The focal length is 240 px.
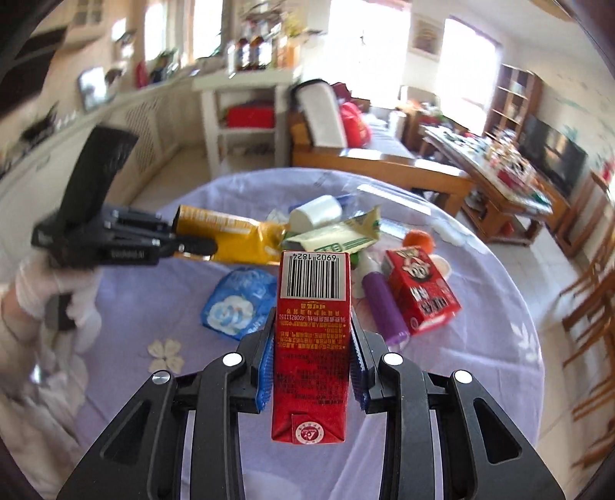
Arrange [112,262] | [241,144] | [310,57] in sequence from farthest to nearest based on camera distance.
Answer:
[310,57], [241,144], [112,262]

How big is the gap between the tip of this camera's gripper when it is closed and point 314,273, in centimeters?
3.8

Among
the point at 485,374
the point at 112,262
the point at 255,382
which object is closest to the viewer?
the point at 255,382

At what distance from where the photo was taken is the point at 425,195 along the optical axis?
1076 mm

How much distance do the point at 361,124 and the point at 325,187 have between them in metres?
0.942

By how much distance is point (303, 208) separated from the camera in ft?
0.886

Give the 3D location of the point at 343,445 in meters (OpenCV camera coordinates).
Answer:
(0.026, 0.141, 0.139)

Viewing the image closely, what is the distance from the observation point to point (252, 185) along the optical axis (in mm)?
365

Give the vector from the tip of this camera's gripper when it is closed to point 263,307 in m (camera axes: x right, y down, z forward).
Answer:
(-0.040, 0.005, 0.067)

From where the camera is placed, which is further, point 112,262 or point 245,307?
point 245,307

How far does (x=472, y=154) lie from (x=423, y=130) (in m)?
0.845

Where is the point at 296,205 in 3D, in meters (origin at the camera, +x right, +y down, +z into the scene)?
(-0.019, -0.076, 0.339)

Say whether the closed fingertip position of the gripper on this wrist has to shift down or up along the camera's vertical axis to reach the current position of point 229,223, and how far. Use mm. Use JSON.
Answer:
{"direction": "up", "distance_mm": 68}

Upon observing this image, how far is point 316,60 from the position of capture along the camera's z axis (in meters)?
2.381

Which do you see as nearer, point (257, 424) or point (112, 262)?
point (112, 262)

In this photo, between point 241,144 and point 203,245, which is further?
point 241,144

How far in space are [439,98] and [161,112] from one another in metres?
3.671

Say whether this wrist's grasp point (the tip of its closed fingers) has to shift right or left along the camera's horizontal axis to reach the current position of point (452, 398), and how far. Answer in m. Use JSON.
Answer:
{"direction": "right", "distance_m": 0.048}

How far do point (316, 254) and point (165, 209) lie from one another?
0.305 meters

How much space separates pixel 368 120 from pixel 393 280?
8.251ft

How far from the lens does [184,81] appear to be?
179.2 centimetres

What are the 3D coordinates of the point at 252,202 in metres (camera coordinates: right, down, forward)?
(-0.083, -0.083, 0.338)

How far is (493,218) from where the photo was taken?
1365 mm

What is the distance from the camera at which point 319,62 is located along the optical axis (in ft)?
7.889

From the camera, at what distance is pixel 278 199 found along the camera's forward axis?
348mm

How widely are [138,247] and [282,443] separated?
177 mm

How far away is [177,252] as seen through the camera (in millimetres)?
174
